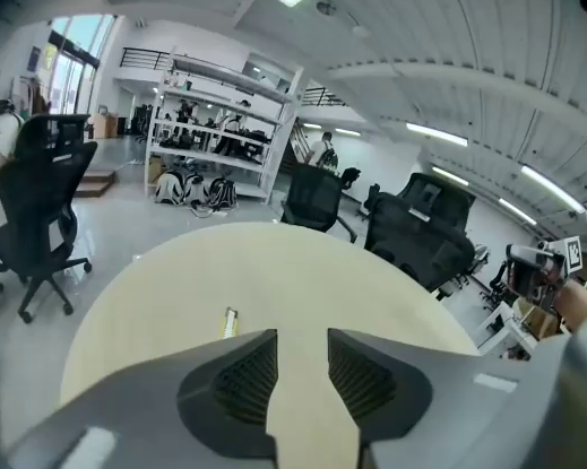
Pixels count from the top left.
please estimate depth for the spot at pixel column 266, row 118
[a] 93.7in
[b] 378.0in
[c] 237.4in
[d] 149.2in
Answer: [a] 93.7in
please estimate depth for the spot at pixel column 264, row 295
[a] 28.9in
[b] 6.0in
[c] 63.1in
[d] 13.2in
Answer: [d] 13.2in
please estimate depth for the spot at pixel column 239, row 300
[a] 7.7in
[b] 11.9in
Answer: [b] 11.9in
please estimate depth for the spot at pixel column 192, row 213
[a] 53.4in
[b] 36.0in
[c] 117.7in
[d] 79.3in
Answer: [d] 79.3in
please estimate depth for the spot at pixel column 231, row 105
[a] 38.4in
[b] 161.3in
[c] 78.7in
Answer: [c] 78.7in
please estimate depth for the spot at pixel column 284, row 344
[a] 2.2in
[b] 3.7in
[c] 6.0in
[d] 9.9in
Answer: [d] 9.9in
